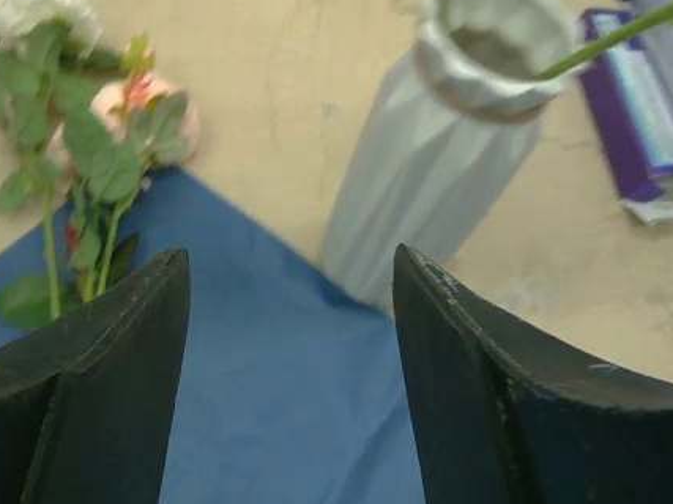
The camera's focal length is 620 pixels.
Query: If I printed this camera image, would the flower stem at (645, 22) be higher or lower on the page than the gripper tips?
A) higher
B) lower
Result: A)
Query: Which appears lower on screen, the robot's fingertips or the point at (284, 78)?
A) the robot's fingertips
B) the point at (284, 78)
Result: A)
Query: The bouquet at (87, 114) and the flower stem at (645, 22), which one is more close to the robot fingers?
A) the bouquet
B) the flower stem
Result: B)
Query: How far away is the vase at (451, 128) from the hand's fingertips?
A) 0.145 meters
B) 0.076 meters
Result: A)
